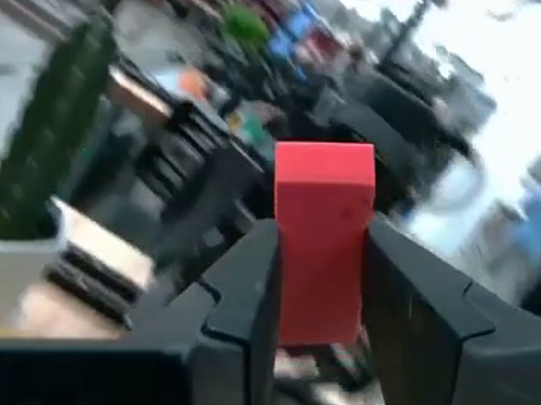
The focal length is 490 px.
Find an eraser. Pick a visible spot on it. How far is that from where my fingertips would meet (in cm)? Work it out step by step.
Where the fingertips would meet: pixel (326, 244), depth ≈ 11.0 cm
Eraser: pixel (324, 170), depth ≈ 9.8 cm
Ahead = object depth - fingertip depth = 9.8 - 11.0 = -1.2 cm
Right of the fingertips ≈ -0.2 cm
Down from the fingertips ≈ -1.7 cm
Straight-line distance = sqrt(ahead^2 + right^2 + down^2) = sqrt((-1.2)^2 + (-0.2)^2 + (-1.7)^2) = 2.1 cm
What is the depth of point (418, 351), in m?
0.071
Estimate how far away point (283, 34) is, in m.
3.094
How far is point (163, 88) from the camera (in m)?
1.869
